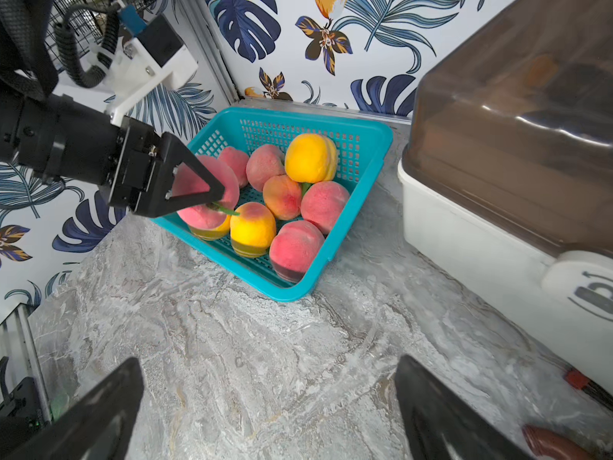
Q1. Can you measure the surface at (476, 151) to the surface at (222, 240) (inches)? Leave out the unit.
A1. 14.1

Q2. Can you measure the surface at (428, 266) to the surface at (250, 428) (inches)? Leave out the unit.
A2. 11.3

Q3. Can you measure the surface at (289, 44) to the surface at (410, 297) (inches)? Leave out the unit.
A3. 20.9

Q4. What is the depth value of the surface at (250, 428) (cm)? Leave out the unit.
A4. 30.1

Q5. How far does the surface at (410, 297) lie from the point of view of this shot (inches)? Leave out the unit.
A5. 13.4

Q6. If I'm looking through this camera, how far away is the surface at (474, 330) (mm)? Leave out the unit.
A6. 310

